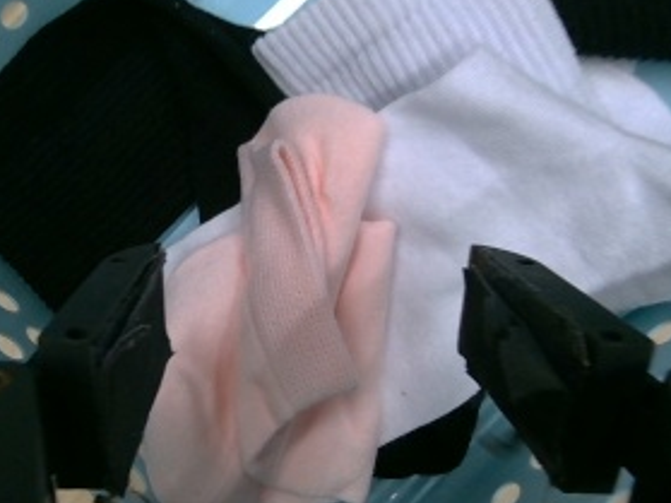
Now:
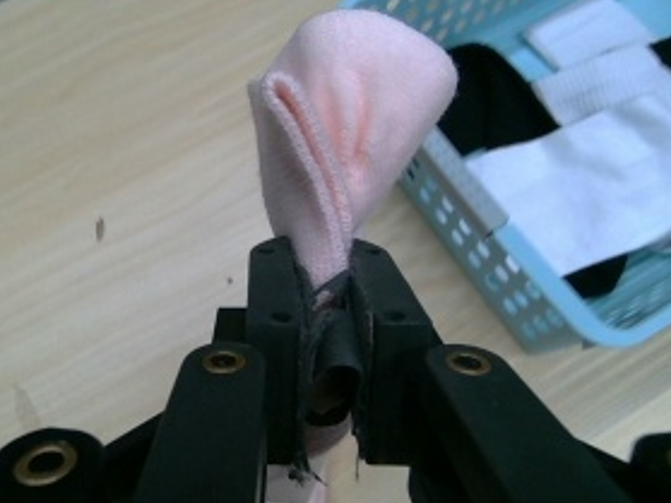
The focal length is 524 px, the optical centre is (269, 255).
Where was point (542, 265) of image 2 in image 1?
out of view
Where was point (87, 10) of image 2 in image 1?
out of view
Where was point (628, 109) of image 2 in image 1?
[437, 99]
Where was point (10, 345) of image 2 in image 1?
out of view
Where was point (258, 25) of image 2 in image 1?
out of view
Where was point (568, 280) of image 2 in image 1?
[380, 456]
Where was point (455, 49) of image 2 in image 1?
out of view
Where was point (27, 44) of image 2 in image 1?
out of view
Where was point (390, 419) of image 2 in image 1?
on the gripper
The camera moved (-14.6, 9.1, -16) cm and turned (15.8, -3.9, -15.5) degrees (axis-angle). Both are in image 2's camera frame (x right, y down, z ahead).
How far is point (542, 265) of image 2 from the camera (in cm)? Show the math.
Same point in image 1: out of view, so can't triangulate
Depth ≈ 21.6 cm
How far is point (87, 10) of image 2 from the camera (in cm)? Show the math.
Same point in image 1: out of view, so can't triangulate
Depth ≈ 39.0 cm
